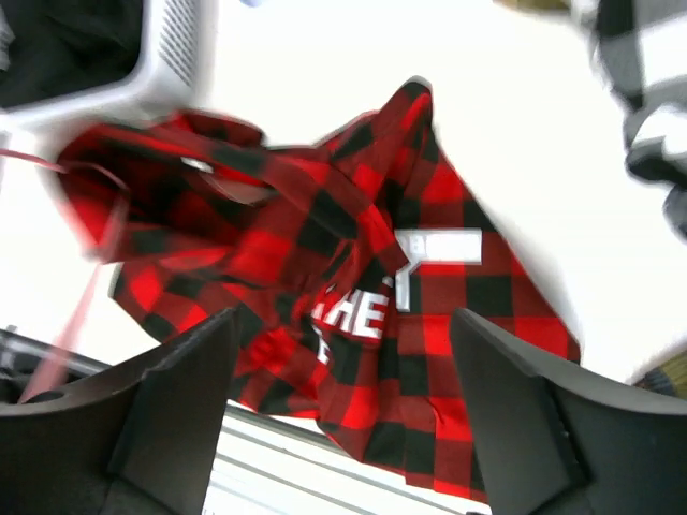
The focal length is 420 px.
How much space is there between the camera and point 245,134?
440 mm

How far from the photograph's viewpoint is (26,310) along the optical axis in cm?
58.8

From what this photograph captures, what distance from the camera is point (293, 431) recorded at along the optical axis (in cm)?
42.7

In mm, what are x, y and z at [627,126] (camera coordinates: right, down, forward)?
(229, -112, 341)

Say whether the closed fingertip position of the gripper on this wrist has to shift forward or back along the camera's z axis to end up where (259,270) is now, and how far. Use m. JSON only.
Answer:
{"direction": "forward", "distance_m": 0.204}

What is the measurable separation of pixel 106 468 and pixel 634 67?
0.40 meters

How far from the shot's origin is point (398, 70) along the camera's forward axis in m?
0.43

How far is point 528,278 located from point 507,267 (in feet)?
0.06

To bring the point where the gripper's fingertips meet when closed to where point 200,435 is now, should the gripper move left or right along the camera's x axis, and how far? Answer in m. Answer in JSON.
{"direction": "left", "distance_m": 0.038}

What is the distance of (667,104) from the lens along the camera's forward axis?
0.32 metres

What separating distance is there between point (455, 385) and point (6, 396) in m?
0.48

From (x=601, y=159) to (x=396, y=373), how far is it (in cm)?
25.7

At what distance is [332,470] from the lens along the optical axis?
1.339 feet

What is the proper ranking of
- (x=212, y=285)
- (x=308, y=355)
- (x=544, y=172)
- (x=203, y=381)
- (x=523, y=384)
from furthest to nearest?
(x=212, y=285), (x=308, y=355), (x=544, y=172), (x=203, y=381), (x=523, y=384)

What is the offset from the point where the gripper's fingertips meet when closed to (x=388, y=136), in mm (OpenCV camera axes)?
(35, -123, 199)

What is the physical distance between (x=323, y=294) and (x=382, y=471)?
177 millimetres

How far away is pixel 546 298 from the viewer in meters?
0.36

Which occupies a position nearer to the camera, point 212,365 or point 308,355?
point 212,365

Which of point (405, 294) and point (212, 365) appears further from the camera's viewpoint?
point (405, 294)

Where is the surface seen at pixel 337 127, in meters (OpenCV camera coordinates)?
(-0.011, -0.144, 0.447)

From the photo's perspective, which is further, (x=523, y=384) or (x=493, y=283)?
(x=493, y=283)

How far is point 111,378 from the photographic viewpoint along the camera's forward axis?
0.09 metres

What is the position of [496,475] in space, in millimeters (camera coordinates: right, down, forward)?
(38, 55, 107)

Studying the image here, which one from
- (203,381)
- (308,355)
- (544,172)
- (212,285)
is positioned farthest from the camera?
(212,285)

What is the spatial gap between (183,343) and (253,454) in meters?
0.38

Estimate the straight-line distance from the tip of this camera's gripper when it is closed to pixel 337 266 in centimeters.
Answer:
22.3

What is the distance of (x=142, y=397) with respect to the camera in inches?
3.20
